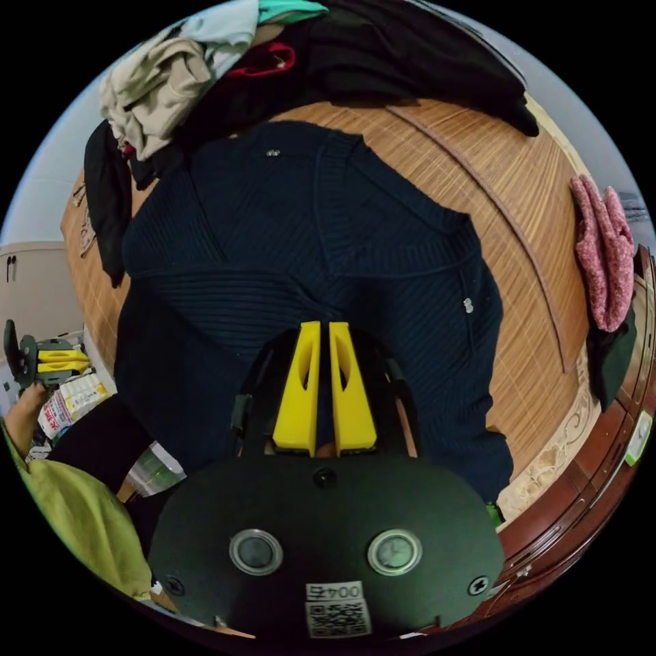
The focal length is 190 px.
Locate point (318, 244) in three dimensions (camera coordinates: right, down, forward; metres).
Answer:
(-0.009, -0.120, 0.248)

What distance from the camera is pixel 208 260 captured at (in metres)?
0.250

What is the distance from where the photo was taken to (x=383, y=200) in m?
0.229

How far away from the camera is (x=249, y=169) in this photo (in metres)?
0.226

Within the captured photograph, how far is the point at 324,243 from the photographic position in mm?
247

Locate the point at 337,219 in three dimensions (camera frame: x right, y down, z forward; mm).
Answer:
(18, -157, 239)

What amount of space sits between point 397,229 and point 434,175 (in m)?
0.134

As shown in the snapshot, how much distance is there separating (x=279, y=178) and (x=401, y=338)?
11.96 inches

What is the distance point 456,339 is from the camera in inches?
9.97

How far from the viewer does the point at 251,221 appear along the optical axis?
0.246 m

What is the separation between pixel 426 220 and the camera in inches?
8.96

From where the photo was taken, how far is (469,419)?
27.8cm

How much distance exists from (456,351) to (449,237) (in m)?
0.173

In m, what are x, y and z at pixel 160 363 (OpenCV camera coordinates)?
(-0.327, 0.064, 0.291)

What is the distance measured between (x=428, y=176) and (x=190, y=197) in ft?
1.317

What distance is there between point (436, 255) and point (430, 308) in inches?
3.11

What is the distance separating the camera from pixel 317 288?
258 millimetres
